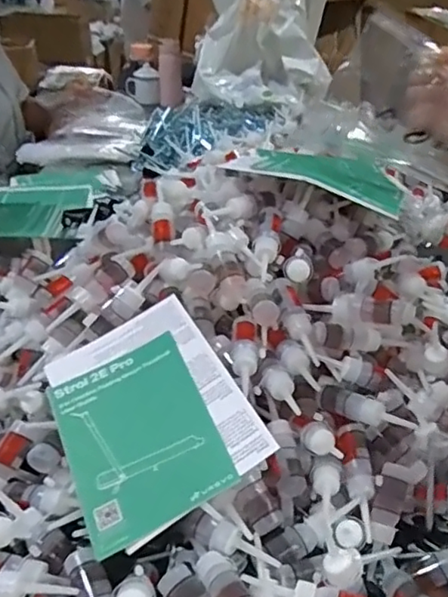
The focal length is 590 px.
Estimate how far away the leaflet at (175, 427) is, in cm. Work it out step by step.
Edge pixels: (93, 550), (271, 434)
True size ≈ 18.9 cm
Size in pixels = √((271 - 93)² + (550 - 434)²) = 212 px
Depth = focal length × true size / size in pixels = 590 × 18.9 / 212 = 52.6 cm
